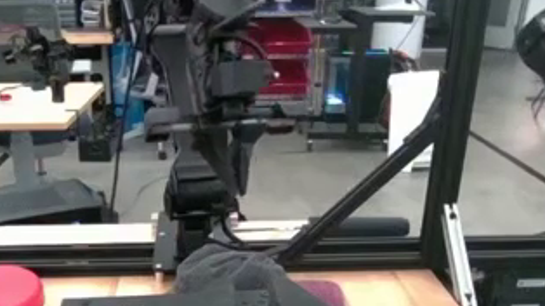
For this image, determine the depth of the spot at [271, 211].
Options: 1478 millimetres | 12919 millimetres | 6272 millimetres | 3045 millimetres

3045 millimetres

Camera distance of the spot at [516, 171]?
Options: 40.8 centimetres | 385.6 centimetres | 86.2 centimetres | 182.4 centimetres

385.6 centimetres

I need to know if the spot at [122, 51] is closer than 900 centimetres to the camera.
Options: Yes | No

Yes

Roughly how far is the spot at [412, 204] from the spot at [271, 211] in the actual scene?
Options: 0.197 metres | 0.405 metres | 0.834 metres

0.834 metres

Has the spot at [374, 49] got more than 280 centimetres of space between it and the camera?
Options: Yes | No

Yes

